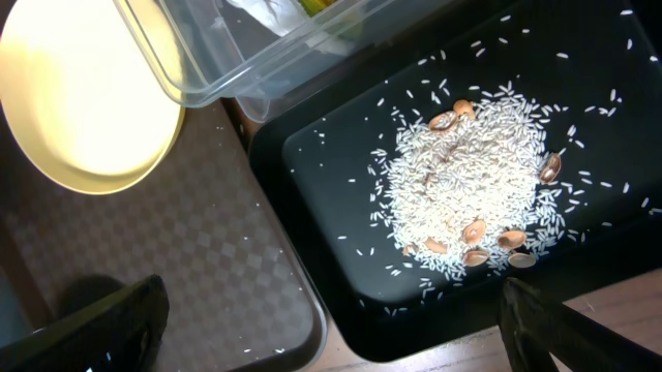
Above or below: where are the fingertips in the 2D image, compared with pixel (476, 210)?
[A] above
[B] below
[B]
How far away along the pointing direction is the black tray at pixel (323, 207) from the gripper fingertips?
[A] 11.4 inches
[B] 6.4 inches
[B]
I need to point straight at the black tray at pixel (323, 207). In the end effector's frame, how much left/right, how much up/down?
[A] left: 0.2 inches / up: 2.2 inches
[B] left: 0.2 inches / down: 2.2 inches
[B]
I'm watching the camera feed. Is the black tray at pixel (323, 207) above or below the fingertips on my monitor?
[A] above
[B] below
[A]
